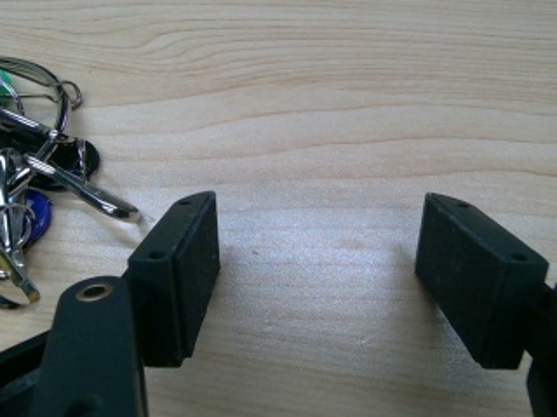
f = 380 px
How far into the scene is the keys at (7, 216), counting from the camera?
10.3 cm
The surface at (451, 259) or the surface at (73, 66): which one is farther away from the camera?
The surface at (73, 66)
Please tell me whether the surface at (462, 383) or the surface at (441, 39) is farther from the camera.
The surface at (441, 39)
How far from the camera would you say the surface at (303, 37) is?
15.6 cm
Is it the surface at (385, 386) or the surface at (531, 334) that's closer to the camera?
The surface at (531, 334)
What's the as-the-crow-flies distance from the keys at (7, 216) to the surface at (531, 334)?
12.5 cm
